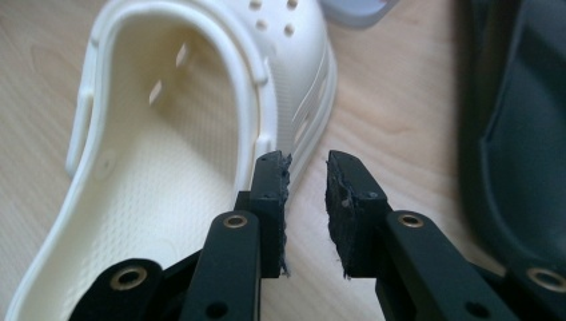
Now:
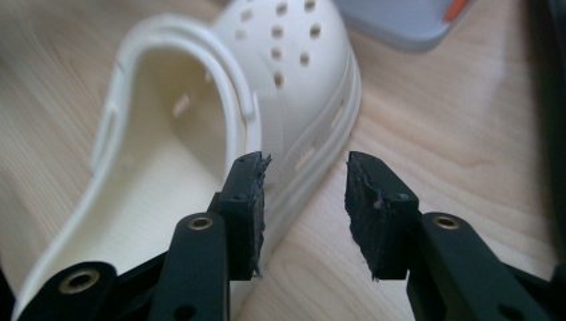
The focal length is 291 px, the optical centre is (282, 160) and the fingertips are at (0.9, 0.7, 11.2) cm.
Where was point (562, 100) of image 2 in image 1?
[473, 74]
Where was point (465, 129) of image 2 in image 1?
[393, 99]
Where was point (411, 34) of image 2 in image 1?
[351, 9]
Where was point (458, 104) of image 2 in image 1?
[389, 77]
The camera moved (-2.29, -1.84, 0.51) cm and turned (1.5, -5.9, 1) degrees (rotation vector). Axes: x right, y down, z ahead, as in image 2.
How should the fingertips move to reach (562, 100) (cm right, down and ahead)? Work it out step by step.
In image 1: (473, 74)
Lens distortion: small
Corrected for the turn = (473, 74) rotated by (-1.5, 5.9, -1) degrees = (516, 72)
Disparity in x = 516 - 562 = -46 px
Pixels from centre = 516 - 282 = 234 px
Depth = (focal length * move right - pixels from centre * move ahead) / disparity = (291 * (-2.29) - 234 * 0.51) / (-46) = (-666.39 - 119.34) / (-46) = -785.73 / (-46) = 17.1 cm
Right of the camera = (x - centre x) * depth / focal length = (562 - 282) * 17.1 / 291 = 16.5 cm
Down from the camera = (y - centre y) * depth / focal length = (100 - 160) * 17.1 / 291 = -3.5 cm
From the fingertips = (right, down, depth) - fingertips = (16.5, -3.5, 17.1) - (0.9, 0.7, 11.2) = (15.6, -4.2, 5.9) cm
Would the fingertips close on that exact spot? no
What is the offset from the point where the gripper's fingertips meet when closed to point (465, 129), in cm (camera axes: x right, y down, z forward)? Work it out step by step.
In image 1: (393, 99)
Lens distortion: small
Corrected for the turn = (393, 99) rotated by (-1.5, 5.9, -1) degrees = (427, 102)
Disparity in x = 427 - 465 = -38 px
Pixels from centre = 427 - 282 = 145 px
Depth = (focal length * move right - pixels from centre * move ahead) / disparity = (291 * (-2.29) - 145 * 0.51) / (-38) = (-666.39 - 73.95) / (-38) = -740.34 / (-38) = 19.5 cm
Right of the camera = (x - centre x) * depth / focal length = (465 - 282) * 19.5 / 291 = 12.3 cm
Down from the camera = (y - centre y) * depth / focal length = (129 - 160) * 19.5 / 291 = -2.1 cm
From the fingertips = (right, down, depth) - fingertips = (12.3, -2.1, 19.5) - (0.9, 0.7, 11.2) = (11.4, -2.8, 8.3) cm
Would the fingertips close on that exact spot? no
